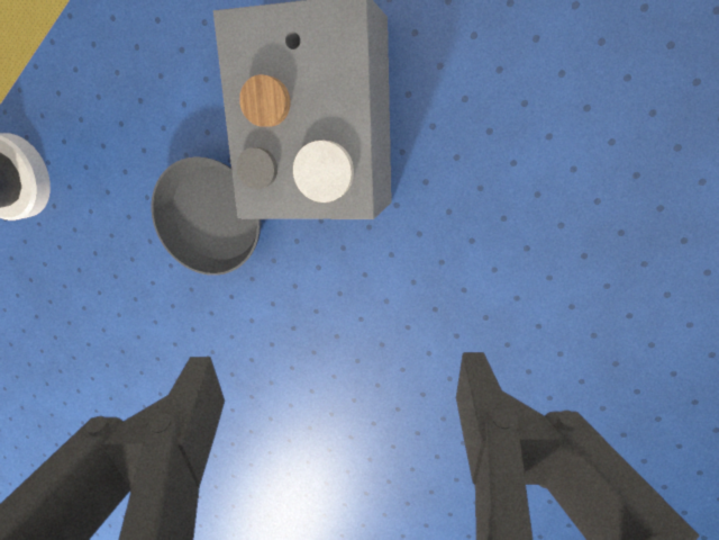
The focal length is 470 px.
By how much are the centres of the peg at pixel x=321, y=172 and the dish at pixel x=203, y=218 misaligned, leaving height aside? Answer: Around 5.8in.
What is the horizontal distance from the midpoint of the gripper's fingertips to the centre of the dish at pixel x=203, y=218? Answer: Around 8.4in.
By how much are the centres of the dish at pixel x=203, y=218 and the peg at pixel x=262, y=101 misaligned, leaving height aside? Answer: Around 5.5in.
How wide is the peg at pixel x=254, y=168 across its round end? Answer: Around 1.2in.
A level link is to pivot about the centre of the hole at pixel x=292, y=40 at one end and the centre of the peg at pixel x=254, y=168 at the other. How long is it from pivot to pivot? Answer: Around 3.7in.
